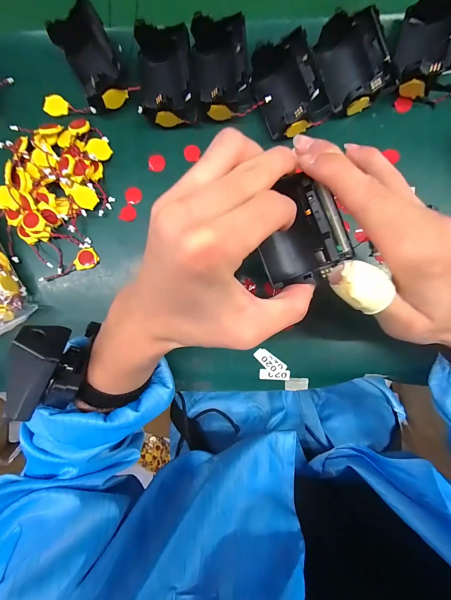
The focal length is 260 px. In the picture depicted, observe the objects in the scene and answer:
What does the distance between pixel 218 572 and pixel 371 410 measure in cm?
32.1

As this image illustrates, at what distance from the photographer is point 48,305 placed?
0.869ft

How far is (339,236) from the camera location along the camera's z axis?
169mm

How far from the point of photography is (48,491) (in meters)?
0.212

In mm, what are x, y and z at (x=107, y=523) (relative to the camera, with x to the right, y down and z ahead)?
(-93, 177, 207)

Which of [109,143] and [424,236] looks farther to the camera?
[109,143]

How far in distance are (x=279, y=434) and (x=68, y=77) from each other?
0.436 meters

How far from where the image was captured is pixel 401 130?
10.11 inches

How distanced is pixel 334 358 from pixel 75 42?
0.388 m

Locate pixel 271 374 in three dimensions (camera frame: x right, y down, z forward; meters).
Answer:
(0.046, 0.075, 0.264)

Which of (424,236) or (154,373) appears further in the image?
(154,373)

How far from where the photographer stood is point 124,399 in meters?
0.207

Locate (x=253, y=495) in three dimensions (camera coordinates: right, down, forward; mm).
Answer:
(26, 180, 241)

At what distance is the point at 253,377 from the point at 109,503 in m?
0.163

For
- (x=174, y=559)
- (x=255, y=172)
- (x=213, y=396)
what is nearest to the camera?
(x=255, y=172)

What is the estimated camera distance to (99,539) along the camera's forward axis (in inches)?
7.64

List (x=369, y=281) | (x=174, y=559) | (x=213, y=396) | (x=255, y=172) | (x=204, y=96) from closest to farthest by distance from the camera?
(x=255, y=172) → (x=369, y=281) → (x=174, y=559) → (x=204, y=96) → (x=213, y=396)

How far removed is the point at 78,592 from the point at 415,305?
0.268 metres

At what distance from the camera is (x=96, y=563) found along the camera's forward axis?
17.9 cm

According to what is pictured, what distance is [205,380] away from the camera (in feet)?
0.881

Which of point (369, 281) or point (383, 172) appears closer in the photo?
point (369, 281)

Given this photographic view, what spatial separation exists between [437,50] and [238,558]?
1.491ft

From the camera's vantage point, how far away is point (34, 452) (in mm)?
220
